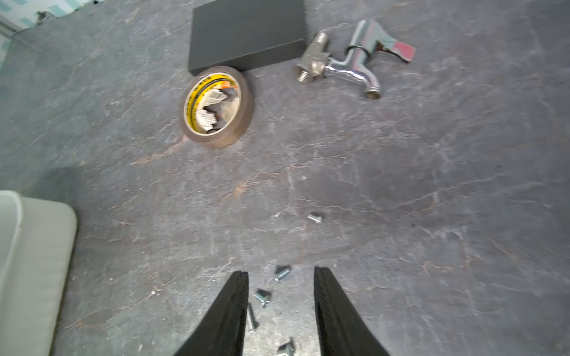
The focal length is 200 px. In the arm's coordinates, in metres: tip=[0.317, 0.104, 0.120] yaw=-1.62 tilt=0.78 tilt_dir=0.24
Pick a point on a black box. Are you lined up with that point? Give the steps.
Black box: pixel (246, 33)
Spot straight below the gripper: (312, 258)
Gap right in the image ≈ -0.072 m
Gap up in the image ≈ 0.255 m
Image right, in the arm's axes = (cos(yaw), sin(yaw)) = (cos(-1.62), sin(-1.62)) = (-0.049, -0.999)
Image up, in the arm's axes = (-sin(yaw), cos(yaw)) = (0.999, -0.049)
Move = gap right × image right + gap up × image up = -0.072 × (-0.049, -0.999) + 0.255 × (0.999, -0.049) = (0.258, 0.059) m
Target = tip + move = (0.317, 0.104) + (0.258, 0.059) = (0.575, 0.163) m
Length of the move = √(0.258² + 0.059²) = 0.265 m
Lined up (within 0.02 m)? 0.265 ≥ 0.02, so no
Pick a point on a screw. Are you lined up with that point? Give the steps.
Screw: pixel (262, 295)
Spot straight below the gripper: (312, 258)
Gap right in the image ≈ -0.052 m
Gap up in the image ≈ -0.035 m
Image right, in the arm's axes = (cos(yaw), sin(yaw)) = (cos(-1.62), sin(-1.62)) = (-0.049, -0.999)
Image up, in the arm's axes = (-sin(yaw), cos(yaw)) = (0.999, -0.049)
Move = gap right × image right + gap up × image up = -0.052 × (-0.049, -0.999) + (-0.035) × (0.999, -0.049) = (-0.032, 0.054) m
Target = tip + move = (0.317, 0.104) + (-0.032, 0.054) = (0.285, 0.158) m
Length of the move = √((-0.032)² + 0.054²) = 0.063 m
Lined up (within 0.02 m)? 0.063 ≥ 0.02, so no
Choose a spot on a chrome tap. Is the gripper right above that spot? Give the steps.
Chrome tap: pixel (371, 40)
Spot straight below the gripper: (312, 258)
Gap right in the image ≈ 0.074 m
Gap up in the image ≈ 0.208 m
Image right, in the arm's axes = (cos(yaw), sin(yaw)) = (cos(-1.62), sin(-1.62)) = (-0.049, -0.999)
Image up, in the arm's axes = (-sin(yaw), cos(yaw)) = (0.999, -0.049)
Move = gap right × image right + gap up × image up = 0.074 × (-0.049, -0.999) + 0.208 × (0.999, -0.049) = (0.204, -0.084) m
Target = tip + move = (0.317, 0.104) + (0.204, -0.084) = (0.521, 0.020) m
Length of the move = √(0.204² + (-0.084)²) = 0.221 m
Lined up (within 0.02 m)? 0.221 ≥ 0.02, so no
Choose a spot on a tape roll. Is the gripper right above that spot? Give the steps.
Tape roll: pixel (216, 105)
Spot straight below the gripper: (312, 258)
Gap right in the image ≈ -0.123 m
Gap up in the image ≈ 0.178 m
Image right, in the arm's axes = (cos(yaw), sin(yaw)) = (cos(-1.62), sin(-1.62)) = (-0.049, -0.999)
Image up, in the arm's axes = (-sin(yaw), cos(yaw)) = (0.999, -0.049)
Move = gap right × image right + gap up × image up = -0.123 × (-0.049, -0.999) + 0.178 × (0.999, -0.049) = (0.184, 0.114) m
Target = tip + move = (0.317, 0.104) + (0.184, 0.114) = (0.501, 0.218) m
Length of the move = √(0.184² + 0.114²) = 0.216 m
Lined up (within 0.02 m)? 0.216 ≥ 0.02, so no
